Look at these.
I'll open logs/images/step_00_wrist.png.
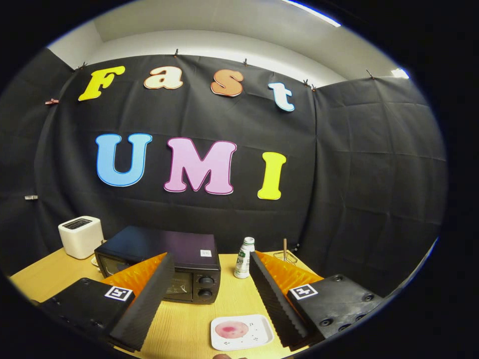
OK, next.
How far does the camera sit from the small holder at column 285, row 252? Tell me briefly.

Somewhere near 56.7 centimeters.

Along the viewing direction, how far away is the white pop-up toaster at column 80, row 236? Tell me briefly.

About 34.5 centimeters from the camera.

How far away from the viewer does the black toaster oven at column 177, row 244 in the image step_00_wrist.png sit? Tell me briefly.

Roughly 39.6 centimeters from the viewpoint.

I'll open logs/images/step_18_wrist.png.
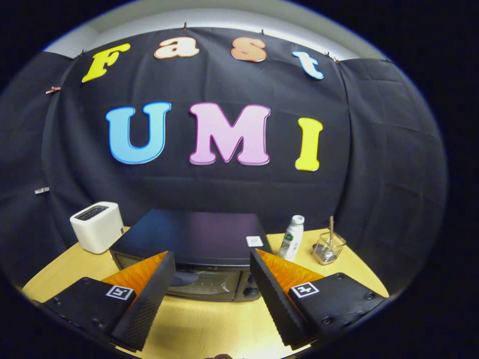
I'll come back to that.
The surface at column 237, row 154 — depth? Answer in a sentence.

It's 77.2 centimeters away.

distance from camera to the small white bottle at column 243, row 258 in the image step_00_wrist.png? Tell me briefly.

52.2 centimeters.

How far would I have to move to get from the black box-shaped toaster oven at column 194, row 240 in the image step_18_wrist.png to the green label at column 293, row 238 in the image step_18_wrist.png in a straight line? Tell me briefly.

roughly 27.3 centimeters

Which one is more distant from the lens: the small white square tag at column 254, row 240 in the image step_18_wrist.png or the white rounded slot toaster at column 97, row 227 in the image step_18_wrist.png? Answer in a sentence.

The white rounded slot toaster is further.

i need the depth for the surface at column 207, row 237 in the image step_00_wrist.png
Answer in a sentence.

It's 48.9 centimeters away.

